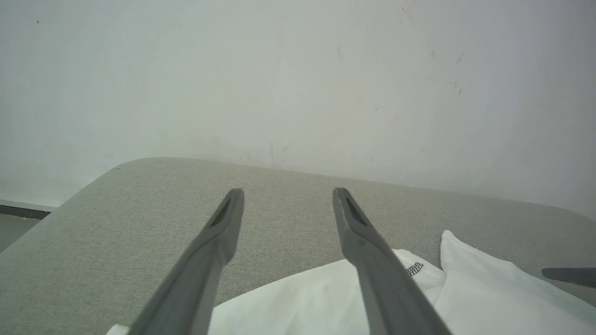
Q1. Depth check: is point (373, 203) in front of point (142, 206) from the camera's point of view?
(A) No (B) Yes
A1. (A) No

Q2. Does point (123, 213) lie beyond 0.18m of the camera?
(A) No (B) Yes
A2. (B) Yes

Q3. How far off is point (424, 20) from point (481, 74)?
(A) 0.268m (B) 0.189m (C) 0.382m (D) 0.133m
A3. (B) 0.189m

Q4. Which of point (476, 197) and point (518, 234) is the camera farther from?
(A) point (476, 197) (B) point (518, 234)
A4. (A) point (476, 197)

